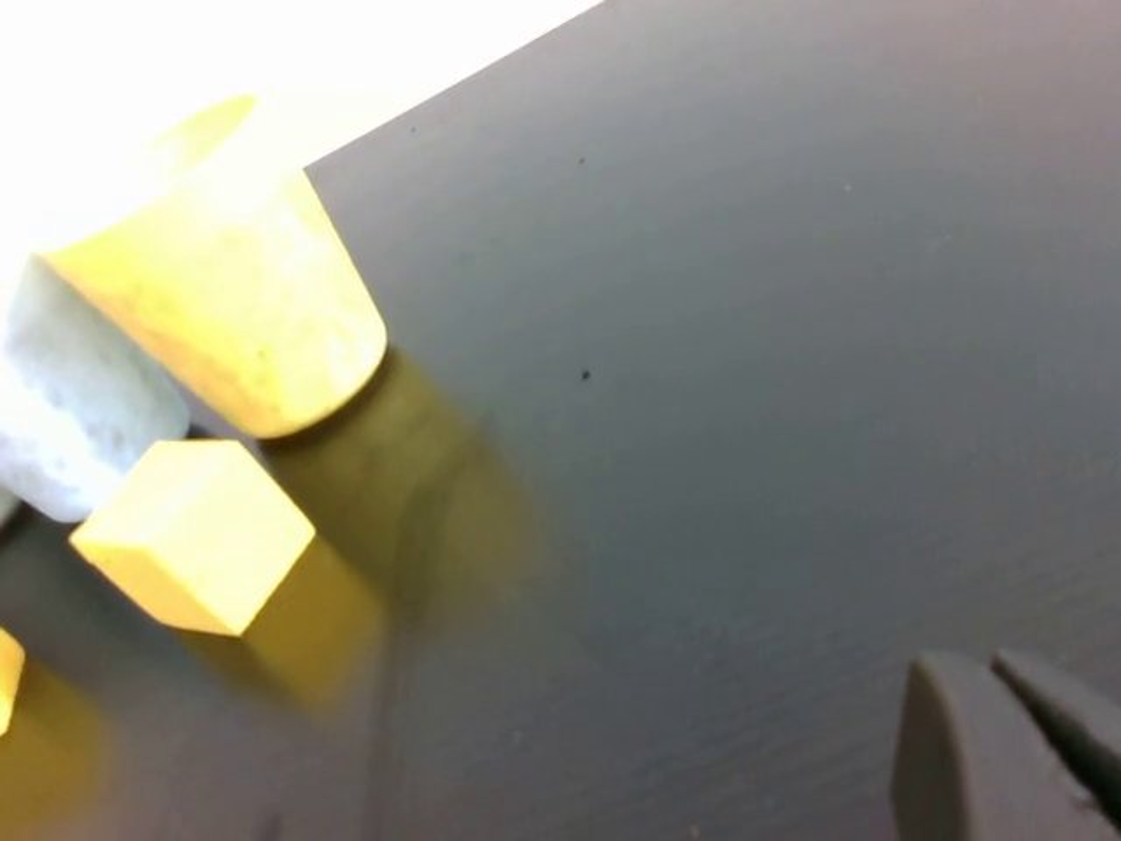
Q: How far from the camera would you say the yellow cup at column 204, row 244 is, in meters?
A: 0.247 m
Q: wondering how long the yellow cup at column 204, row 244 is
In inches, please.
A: 3.7 in
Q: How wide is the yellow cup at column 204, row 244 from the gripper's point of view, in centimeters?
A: 5.8 cm
